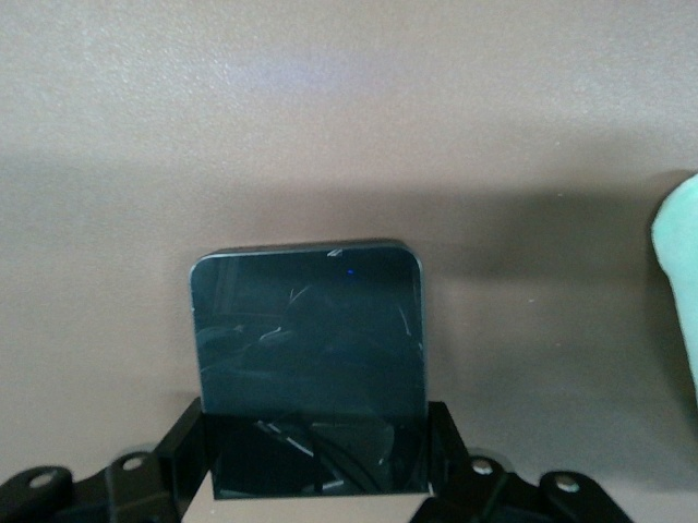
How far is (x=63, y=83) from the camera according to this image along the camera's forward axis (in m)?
0.127

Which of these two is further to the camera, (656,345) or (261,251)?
(656,345)

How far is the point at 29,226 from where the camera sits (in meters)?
0.137

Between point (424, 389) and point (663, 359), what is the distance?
0.093 metres

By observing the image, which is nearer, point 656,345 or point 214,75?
point 214,75

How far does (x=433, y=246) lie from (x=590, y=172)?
0.184 ft

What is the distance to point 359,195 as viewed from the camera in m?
0.137

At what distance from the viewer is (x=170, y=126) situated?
13.0 centimetres

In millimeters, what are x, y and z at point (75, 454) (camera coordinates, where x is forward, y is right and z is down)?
(159, -105, 73)

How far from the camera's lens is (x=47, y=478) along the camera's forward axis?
0.103m

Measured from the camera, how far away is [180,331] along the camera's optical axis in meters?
0.148

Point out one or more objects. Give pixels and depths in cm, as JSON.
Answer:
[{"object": "phone", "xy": [308, 326], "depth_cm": 13.3}]

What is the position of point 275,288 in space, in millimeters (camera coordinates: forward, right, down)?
(132, -24, 8)

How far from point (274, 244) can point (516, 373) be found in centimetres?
9.9

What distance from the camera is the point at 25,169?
0.133 metres

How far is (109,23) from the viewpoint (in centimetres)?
12.3

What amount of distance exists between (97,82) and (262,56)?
5.1 centimetres

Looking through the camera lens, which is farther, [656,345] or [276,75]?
[656,345]
